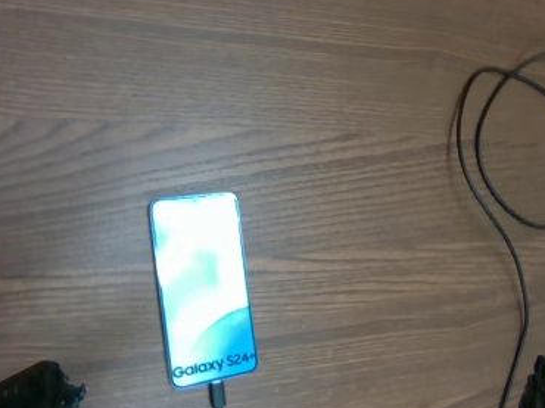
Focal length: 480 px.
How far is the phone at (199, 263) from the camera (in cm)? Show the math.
Physical span: about 15.7 cm
Opposite edges: (191, 195), (214, 380)
Span in the image = sqrt((214 - 191)^2 + (380 - 195)^2) = 186 px
Distance from the camera = focal length * physical span / span in the image = 480 * 15.7 / 186 = 40.5 cm
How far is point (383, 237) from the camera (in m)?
0.493
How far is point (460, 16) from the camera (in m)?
0.568
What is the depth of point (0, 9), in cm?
37.2
